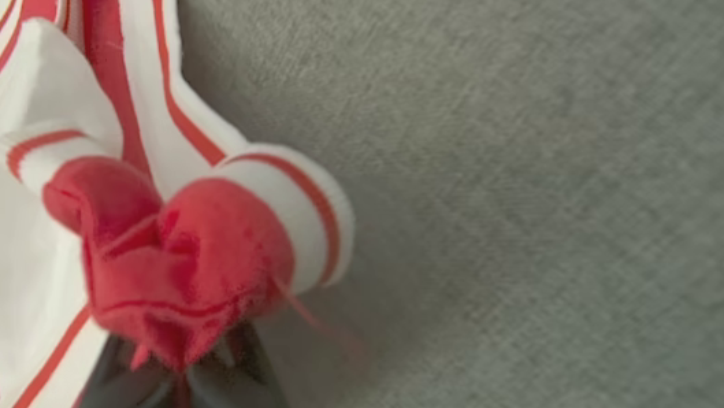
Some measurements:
What's the camera depth reading for pixel [637, 107] (mm)?
=> Measured from the camera, pixel [637, 107] is 101 mm away.
depth from camera for pixel [277, 10]
(Unit: mm)
=> Relative to the camera, pixel [277, 10] sits at a depth of 137 mm.
Is pixel [403, 51] or pixel [51, 80] the nearer one?
=> When pixel [403, 51] and pixel [51, 80] are compared by distance to the camera, the closer is pixel [403, 51].
